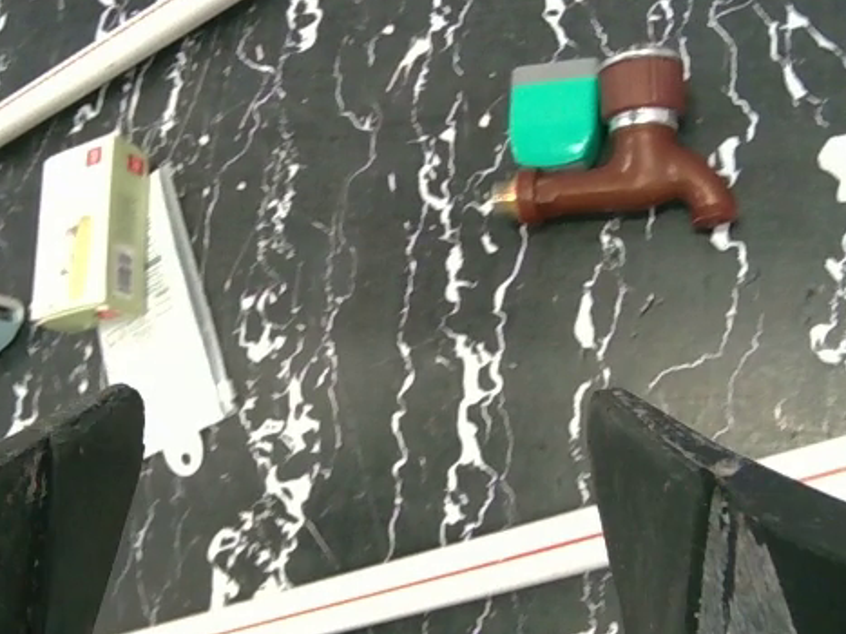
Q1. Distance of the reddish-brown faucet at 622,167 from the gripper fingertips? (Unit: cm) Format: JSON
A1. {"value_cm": 24}

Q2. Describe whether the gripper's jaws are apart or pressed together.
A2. The gripper's jaws are apart, with a wide gap between them.

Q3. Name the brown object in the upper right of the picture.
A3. It is a reddish-brown faucet with a round knob on top.

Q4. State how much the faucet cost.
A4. The photo doesn't show what the faucet cost, so I can't tell.

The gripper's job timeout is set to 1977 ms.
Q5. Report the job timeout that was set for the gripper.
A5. 1977 ms

